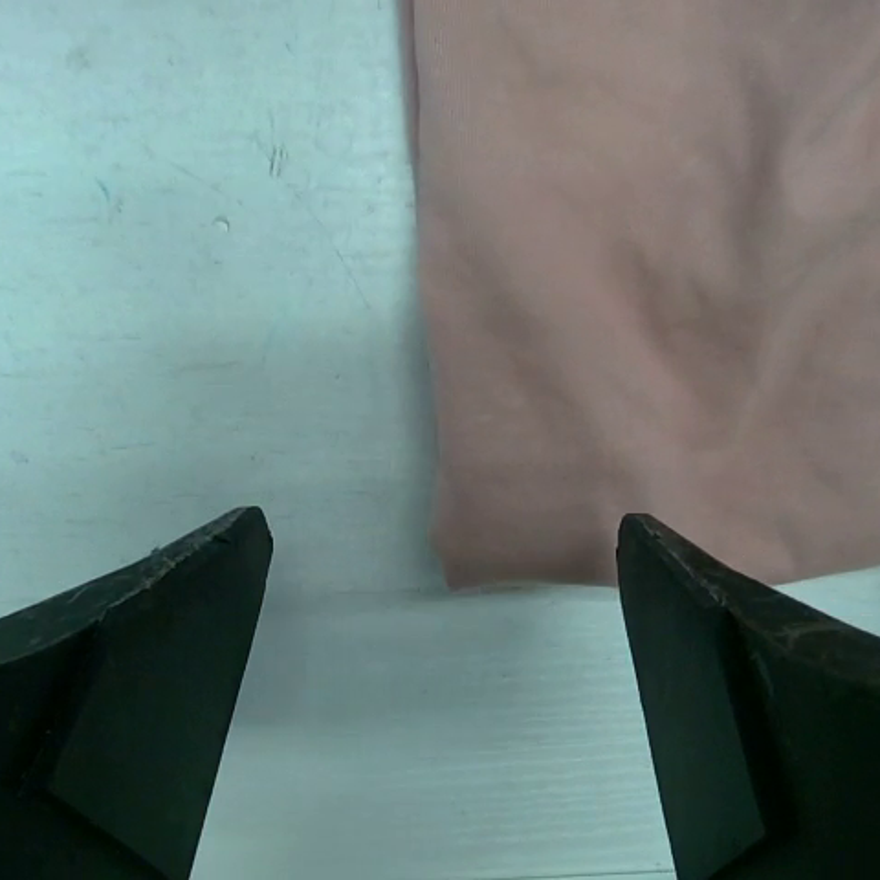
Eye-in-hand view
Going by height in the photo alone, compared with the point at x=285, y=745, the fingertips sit higher.
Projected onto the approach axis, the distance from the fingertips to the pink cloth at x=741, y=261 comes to 62 mm.
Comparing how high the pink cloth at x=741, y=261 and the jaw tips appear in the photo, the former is higher.
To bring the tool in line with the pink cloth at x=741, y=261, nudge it right.
